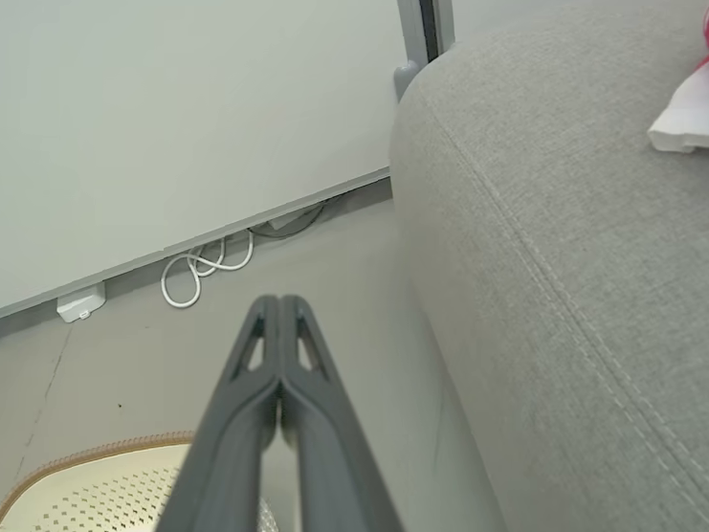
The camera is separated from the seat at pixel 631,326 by 20.8 centimetres.
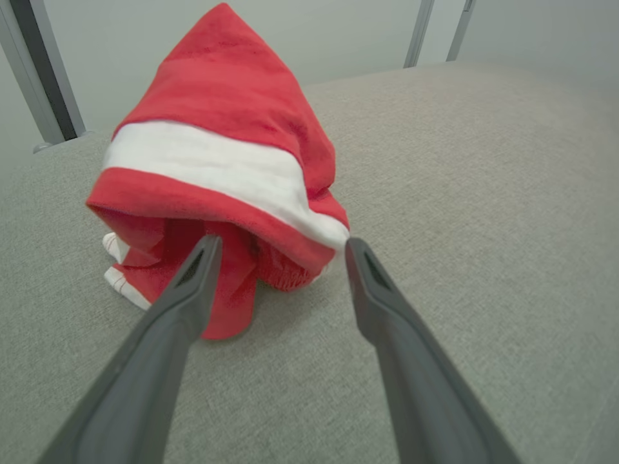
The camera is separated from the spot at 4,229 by 23.3 centimetres.
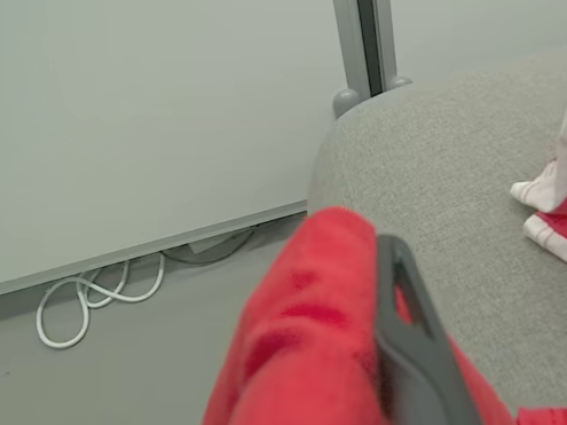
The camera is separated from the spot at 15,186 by 79.7 centimetres.
